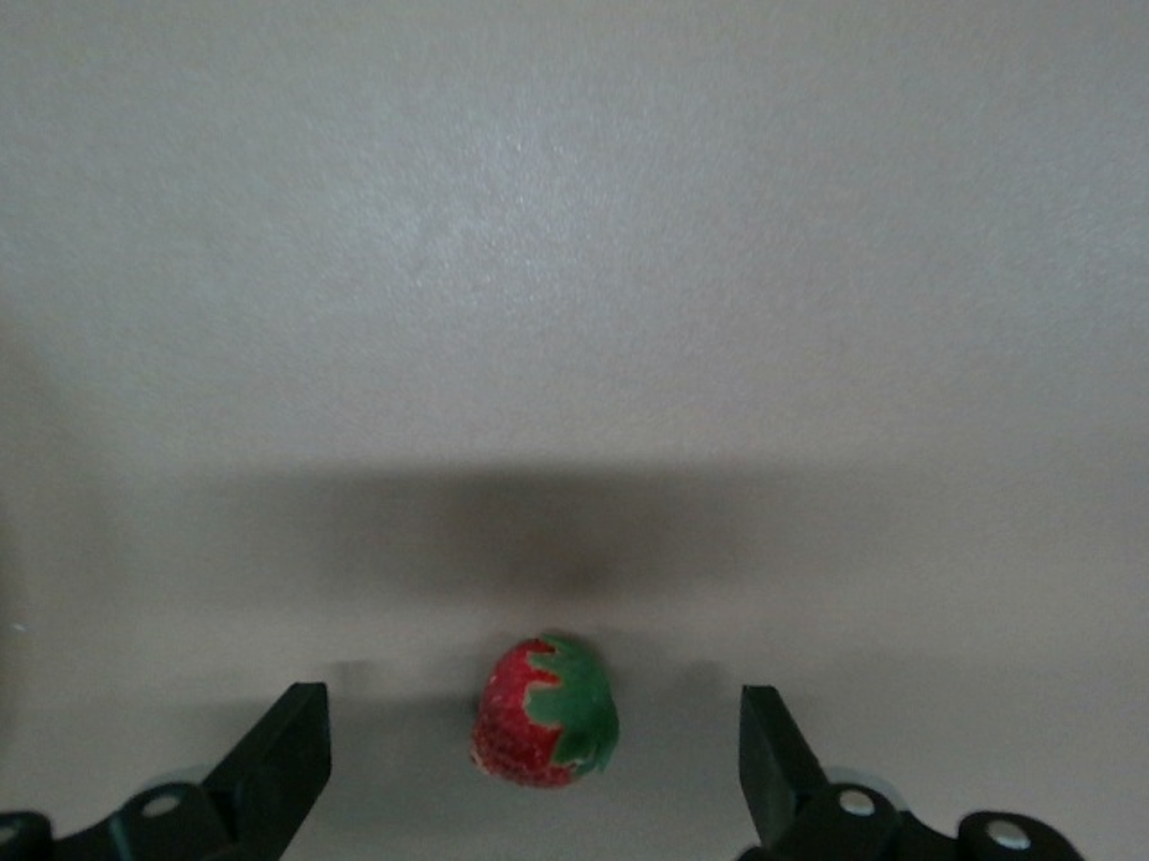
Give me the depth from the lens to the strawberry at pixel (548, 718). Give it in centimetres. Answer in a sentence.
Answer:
The camera is separated from the strawberry at pixel (548, 718) by 14.3 cm.
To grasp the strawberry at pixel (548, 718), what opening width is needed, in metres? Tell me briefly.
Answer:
The strawberry at pixel (548, 718) is approximately 0.030 m in width.
